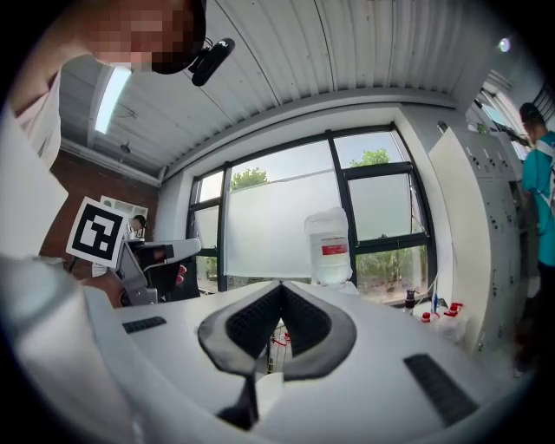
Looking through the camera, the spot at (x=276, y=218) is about 5 feet away.
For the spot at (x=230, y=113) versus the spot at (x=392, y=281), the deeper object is the spot at (x=230, y=113).
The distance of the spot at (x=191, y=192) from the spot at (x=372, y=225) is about 10 feet.
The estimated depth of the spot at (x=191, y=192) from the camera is 8 feet.
